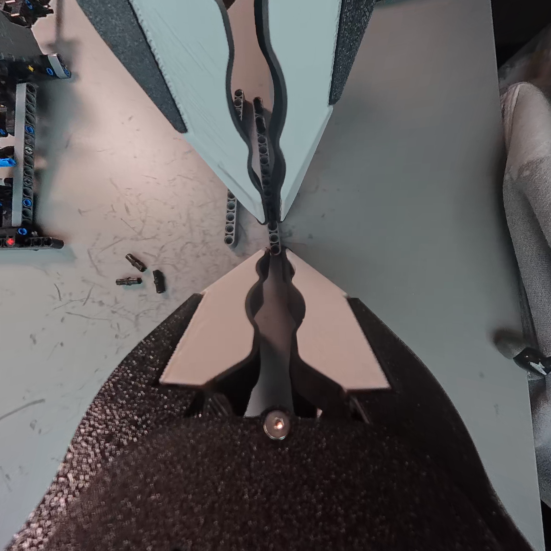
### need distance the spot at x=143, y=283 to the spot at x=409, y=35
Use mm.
266 millimetres

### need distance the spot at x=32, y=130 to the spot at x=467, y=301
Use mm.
330 millimetres

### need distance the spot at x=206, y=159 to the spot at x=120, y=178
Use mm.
118 millimetres

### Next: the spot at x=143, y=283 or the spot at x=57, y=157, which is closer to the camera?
the spot at x=143, y=283

